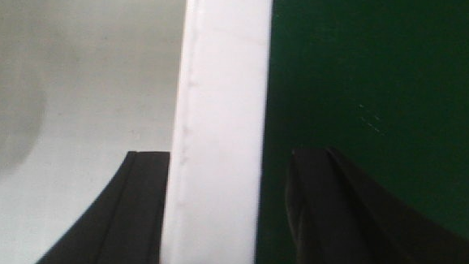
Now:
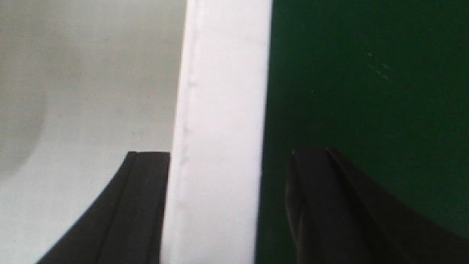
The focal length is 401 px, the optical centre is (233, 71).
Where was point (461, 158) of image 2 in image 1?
[454, 210]
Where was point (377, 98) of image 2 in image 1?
[368, 147]
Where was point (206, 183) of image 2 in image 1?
moved
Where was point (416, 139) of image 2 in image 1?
[408, 190]
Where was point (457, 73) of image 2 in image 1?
[450, 120]
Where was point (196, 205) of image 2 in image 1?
moved
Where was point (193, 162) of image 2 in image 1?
moved
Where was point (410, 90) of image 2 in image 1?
[402, 138]
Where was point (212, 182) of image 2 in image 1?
moved
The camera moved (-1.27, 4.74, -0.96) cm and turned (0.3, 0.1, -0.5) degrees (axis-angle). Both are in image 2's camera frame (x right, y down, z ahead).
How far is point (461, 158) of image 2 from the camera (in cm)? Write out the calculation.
Match in image 1: (454, 210)
Lens distortion: small
With the camera's turn undone = (454, 210) rotated by (-0.3, -0.1, 0.5) degrees = (452, 214)
Parallax in y = 214 - 158 = 56 px
Pixels from centre = 214 - 71 = 143 px
Depth = (focal length * move down - pixels from centre * move ahead) / parallax = (401 * 4.74 - 143 * (-0.96)) / 56 = (1900.74 - (-137.28)) / 56 = 2038.02 / 56 = 36.4 cm
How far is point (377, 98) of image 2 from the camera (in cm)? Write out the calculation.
Match in image 1: (368, 147)
Lens distortion: small
With the camera's turn undone = (368, 147) rotated by (-0.3, -0.1, 0.5) degrees = (367, 150)
Parallax in y = 150 - 98 = 52 px
Pixels from centre = 150 - 71 = 79 px
Depth = (focal length * move down - pixels from centre * move ahead) / parallax = (401 * 4.74 - 79 * (-0.96)) / 52 = (1900.74 - (-75.84)) / 52 = 1976.58 / 52 = 38.0 cm
